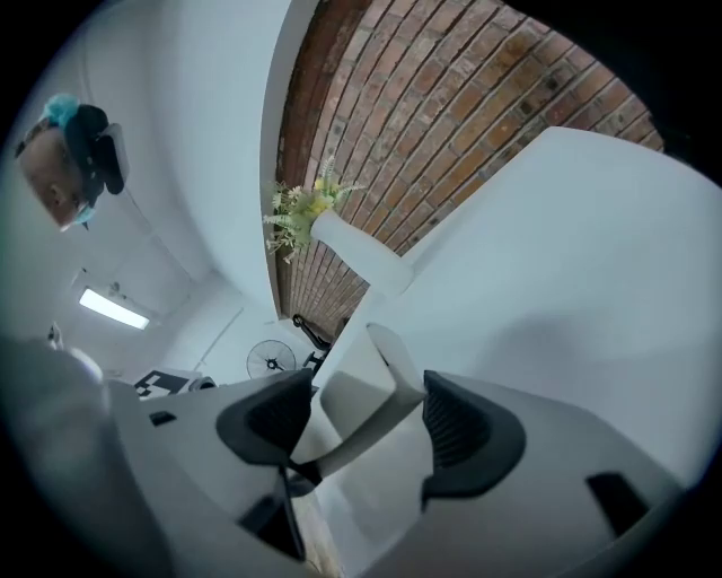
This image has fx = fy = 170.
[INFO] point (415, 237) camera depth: 65 cm
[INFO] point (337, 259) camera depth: 102 cm
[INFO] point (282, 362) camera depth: 264 cm
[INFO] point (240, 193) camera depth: 74 cm
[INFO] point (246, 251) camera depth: 127 cm
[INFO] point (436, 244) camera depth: 36 cm
